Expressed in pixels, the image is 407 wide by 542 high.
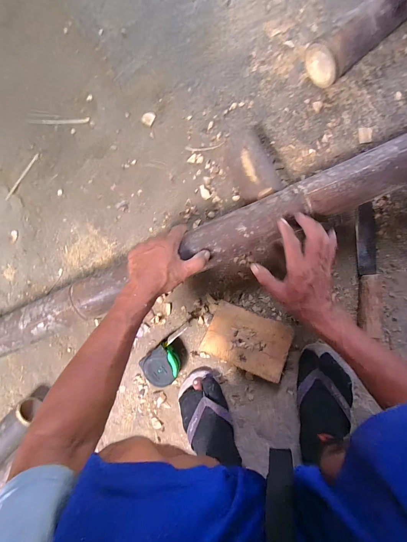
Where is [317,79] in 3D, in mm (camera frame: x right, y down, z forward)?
(223, -374, 493)

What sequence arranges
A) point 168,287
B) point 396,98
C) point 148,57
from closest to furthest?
point 168,287 < point 396,98 < point 148,57

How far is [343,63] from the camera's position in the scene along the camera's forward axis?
1.457 ft

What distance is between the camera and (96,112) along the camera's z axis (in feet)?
1.907

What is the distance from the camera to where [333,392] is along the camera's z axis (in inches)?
18.67

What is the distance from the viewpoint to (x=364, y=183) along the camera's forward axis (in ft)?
1.341

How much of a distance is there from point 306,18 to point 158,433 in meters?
0.930

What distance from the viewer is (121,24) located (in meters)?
0.562

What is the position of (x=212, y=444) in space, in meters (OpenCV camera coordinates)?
(0.019, 0.352, 0.512)

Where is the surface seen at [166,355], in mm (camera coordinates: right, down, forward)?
(-77, 176, 526)

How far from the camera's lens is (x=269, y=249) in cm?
54.5

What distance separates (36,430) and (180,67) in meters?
0.686

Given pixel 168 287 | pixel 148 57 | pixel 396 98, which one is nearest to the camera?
pixel 168 287

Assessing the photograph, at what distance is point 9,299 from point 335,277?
746mm

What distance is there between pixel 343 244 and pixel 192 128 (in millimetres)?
406

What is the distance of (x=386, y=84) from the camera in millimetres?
492

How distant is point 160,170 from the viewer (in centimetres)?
56.6

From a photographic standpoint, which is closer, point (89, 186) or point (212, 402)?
point (212, 402)

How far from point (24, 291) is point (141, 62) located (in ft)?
1.938

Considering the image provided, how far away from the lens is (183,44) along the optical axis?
0.543 metres

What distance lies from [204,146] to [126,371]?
1.749ft

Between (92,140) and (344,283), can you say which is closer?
(344,283)
